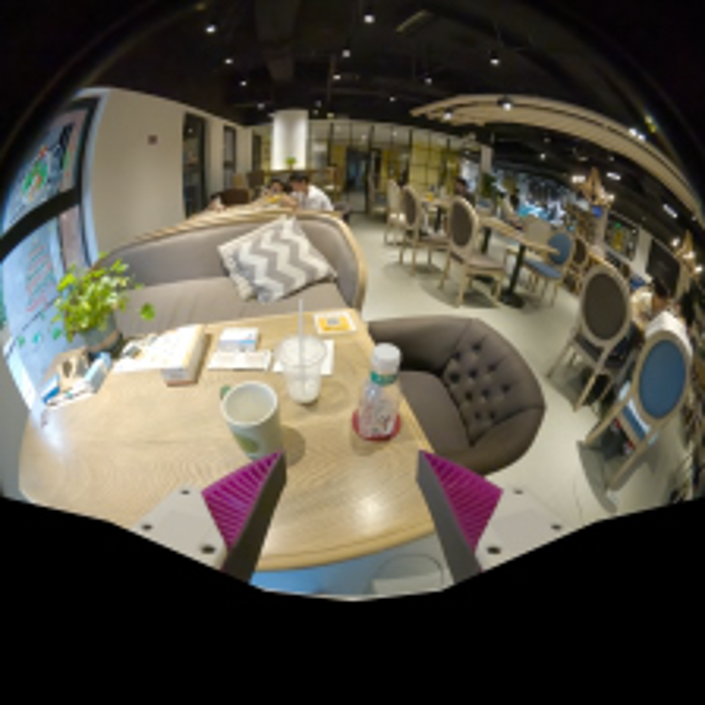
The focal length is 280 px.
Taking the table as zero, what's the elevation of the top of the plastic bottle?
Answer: about 6.5 in
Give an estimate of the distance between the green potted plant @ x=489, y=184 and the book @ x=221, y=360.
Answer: about 269.8 in
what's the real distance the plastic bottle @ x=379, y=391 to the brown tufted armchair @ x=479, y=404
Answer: about 21.1 in
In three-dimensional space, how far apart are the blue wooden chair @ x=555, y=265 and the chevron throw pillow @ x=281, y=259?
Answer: about 123.3 in
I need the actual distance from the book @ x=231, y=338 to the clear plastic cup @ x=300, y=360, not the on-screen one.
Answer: about 10.7 in
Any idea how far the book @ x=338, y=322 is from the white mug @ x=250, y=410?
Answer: about 15.0 in
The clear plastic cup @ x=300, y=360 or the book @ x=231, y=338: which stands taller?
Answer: the clear plastic cup
